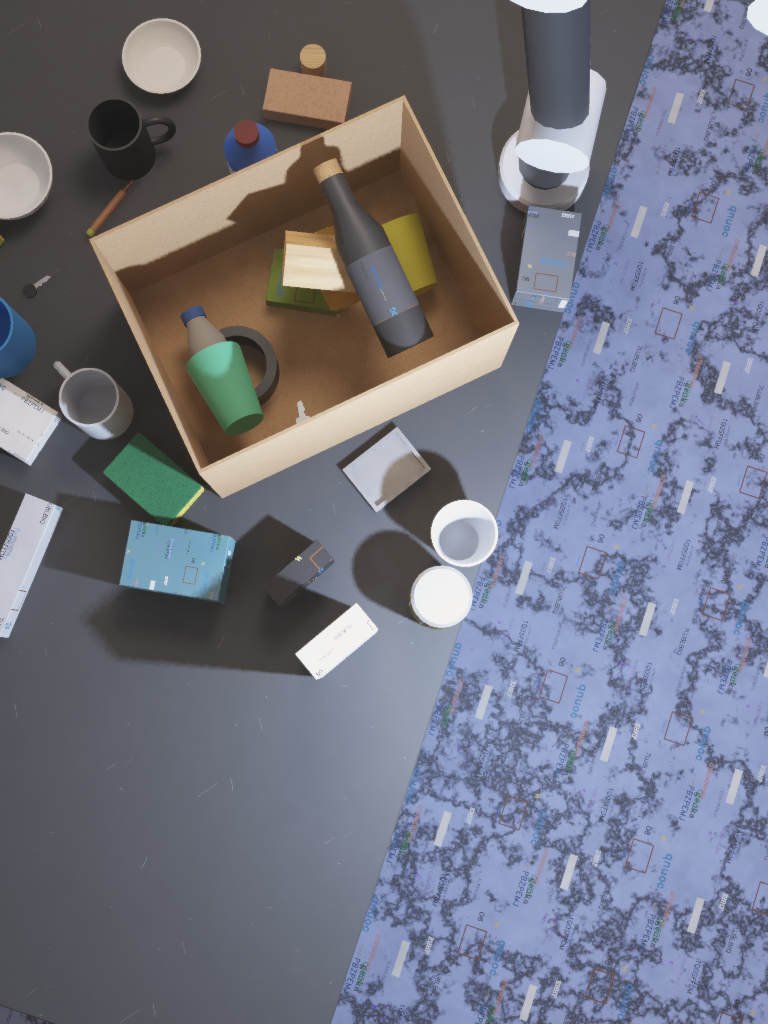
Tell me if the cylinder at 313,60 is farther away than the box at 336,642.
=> yep
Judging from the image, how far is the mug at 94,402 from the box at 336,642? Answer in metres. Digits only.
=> 0.48
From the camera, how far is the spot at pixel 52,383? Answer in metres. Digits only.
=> 1.67
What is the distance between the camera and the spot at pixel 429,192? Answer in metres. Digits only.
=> 1.58
